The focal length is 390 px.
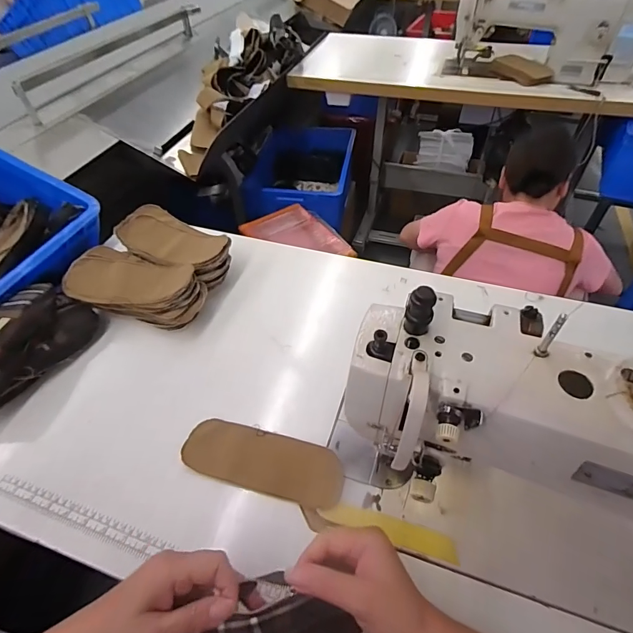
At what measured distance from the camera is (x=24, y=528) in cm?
41.2

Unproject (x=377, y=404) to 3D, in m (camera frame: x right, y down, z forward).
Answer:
(0.047, 0.068, 0.302)

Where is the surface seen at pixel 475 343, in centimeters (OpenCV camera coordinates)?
(11.8, 2.0, 29.1)

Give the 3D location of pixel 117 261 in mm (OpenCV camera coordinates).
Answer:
(-310, -86, 611)

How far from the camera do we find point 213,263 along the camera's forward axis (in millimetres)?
615

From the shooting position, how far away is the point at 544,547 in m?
0.394

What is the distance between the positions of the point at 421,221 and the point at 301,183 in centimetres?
66.0

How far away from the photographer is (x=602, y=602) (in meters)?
0.358

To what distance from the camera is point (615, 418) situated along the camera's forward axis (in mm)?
247

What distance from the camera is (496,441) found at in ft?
0.879

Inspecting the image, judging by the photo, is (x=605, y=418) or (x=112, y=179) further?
(x=112, y=179)

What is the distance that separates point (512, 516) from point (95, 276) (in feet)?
2.043

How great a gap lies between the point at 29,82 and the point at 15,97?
4.8 cm

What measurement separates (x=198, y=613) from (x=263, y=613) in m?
0.049

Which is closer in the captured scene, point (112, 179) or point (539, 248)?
point (539, 248)

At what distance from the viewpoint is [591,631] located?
35.7cm

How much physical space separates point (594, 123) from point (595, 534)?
1203mm

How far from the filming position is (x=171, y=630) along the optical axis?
0.283 metres

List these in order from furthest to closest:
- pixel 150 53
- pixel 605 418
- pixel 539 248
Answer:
pixel 150 53, pixel 539 248, pixel 605 418

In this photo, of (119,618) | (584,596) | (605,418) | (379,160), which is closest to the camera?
(605,418)

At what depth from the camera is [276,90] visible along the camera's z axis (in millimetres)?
1840

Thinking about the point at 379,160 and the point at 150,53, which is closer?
the point at 150,53

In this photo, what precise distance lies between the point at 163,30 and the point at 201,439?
55.55 inches
